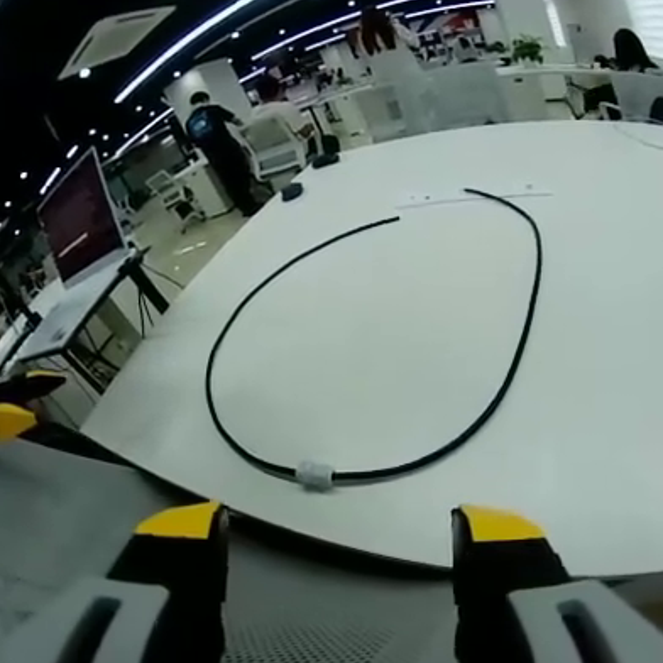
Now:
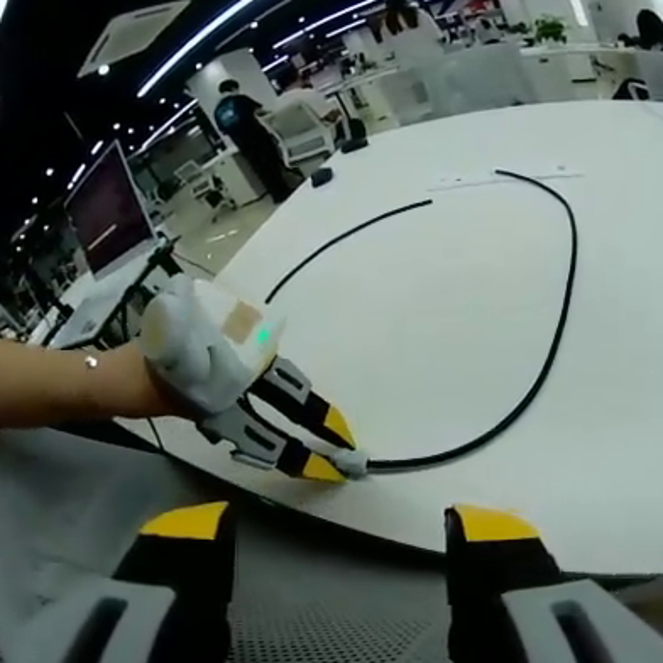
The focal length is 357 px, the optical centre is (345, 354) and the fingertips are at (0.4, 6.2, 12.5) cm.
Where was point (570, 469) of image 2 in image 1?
[533, 476]
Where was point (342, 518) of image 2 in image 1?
[309, 528]
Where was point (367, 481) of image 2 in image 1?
[333, 493]
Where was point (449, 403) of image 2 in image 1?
[412, 415]
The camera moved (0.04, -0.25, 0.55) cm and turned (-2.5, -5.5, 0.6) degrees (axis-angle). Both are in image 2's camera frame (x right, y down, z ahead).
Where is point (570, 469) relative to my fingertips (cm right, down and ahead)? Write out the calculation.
Same point in image 1: (533, 476)
Lens distortion: too large to triangulate
Depth ≈ 21.1 cm
Right of the camera ≈ 16.3 cm
Down from the camera ≈ 8.3 cm
Offset = (right, down, depth) - fingertips = (16.3, 8.3, 21.1) - (0.4, 6.2, 12.5) = (15.9, 2.1, 8.6) cm
Is that point where the fingertips would close? no
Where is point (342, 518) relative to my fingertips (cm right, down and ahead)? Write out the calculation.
Same point in image 1: (309, 528)
Lens distortion: too large to triangulate
Depth ≈ 26.8 cm
Right of the camera ≈ -0.2 cm
Down from the camera ≈ 13.3 cm
Offset = (right, down, depth) - fingertips = (-0.2, 13.3, 26.8) - (0.4, 6.2, 12.5) = (-0.6, 7.1, 14.3) cm
Is that point where the fingertips would close? no
